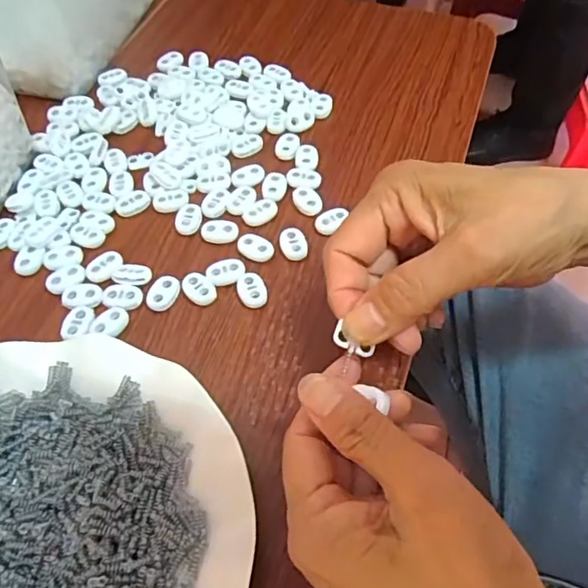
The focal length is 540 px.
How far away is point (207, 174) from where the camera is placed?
35.9 centimetres

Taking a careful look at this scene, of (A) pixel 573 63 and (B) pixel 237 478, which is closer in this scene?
(B) pixel 237 478

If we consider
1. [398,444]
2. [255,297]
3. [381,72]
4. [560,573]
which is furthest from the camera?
[381,72]

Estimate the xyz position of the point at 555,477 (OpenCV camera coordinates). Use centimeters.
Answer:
(17.8, 12.5, 37.1)

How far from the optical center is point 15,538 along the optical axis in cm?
22.5

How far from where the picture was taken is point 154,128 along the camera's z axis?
0.391m

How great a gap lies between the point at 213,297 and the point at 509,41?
47.56 inches

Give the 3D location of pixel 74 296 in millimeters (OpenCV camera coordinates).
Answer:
(-125, 1, 309)

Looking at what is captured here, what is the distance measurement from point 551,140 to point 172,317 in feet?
3.114

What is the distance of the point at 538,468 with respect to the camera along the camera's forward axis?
0.379 metres

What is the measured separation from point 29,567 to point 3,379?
9.0cm

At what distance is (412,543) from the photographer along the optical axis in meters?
0.174

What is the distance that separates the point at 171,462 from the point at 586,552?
0.270 metres

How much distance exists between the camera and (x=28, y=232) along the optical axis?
335 millimetres

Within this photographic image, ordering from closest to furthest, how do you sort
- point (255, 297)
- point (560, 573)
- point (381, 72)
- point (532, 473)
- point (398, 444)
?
point (398, 444) < point (255, 297) < point (560, 573) < point (532, 473) < point (381, 72)

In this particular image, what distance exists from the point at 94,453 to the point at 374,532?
0.133 meters

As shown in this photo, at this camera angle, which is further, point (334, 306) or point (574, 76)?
point (574, 76)

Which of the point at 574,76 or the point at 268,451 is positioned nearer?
the point at 268,451

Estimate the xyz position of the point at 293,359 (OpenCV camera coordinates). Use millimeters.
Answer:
(0, 35, 290)

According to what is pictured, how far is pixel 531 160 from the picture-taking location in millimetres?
1085

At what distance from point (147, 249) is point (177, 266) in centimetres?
2.5

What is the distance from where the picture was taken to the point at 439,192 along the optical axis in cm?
22.8

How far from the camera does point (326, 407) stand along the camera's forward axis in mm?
208
